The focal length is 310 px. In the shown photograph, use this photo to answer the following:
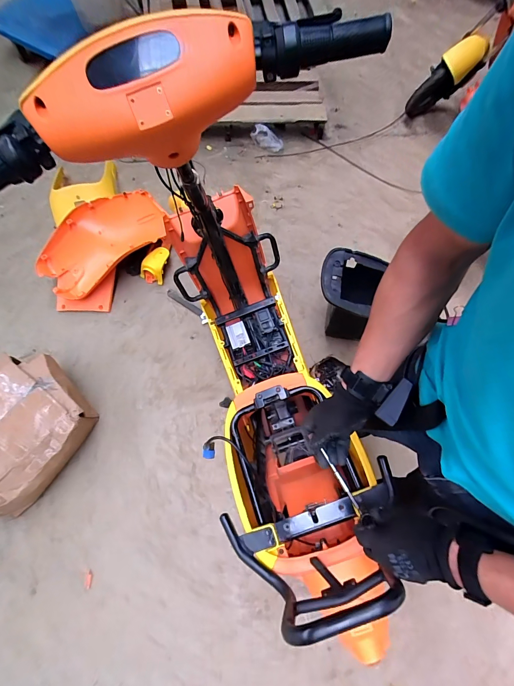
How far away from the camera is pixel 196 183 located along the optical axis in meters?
0.67

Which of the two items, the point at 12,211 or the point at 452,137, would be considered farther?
the point at 12,211

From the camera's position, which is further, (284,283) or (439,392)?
(284,283)

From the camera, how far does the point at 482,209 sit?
25.7 centimetres

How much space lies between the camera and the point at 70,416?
103.4 cm

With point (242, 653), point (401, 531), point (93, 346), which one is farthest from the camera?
point (93, 346)

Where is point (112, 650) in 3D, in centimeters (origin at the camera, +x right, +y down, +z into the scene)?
(-44.5, 95.1, 94.8)

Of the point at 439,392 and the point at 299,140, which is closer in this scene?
the point at 439,392

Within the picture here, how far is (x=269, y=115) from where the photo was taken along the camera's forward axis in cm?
176.1

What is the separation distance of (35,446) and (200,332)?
2.332ft

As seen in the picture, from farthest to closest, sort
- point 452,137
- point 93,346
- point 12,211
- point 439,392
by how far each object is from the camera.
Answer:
point 12,211 → point 93,346 → point 439,392 → point 452,137

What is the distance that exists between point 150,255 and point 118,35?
3.537 ft

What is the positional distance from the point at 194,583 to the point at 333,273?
1137mm

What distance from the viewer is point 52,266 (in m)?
1.36

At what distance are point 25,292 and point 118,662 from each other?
146.3cm

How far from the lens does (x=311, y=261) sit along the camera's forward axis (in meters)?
1.51

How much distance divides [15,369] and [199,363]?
0.65 meters

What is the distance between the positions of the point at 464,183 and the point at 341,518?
1.848 feet

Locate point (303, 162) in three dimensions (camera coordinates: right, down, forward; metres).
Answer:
(0.273, -1.054, 1.794)

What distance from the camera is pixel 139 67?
1.263 feet

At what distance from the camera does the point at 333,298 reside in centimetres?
103.2

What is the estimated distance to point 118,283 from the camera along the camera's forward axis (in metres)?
1.41

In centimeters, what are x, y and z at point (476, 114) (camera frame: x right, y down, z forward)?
(16.5, -17.2, 23.1)
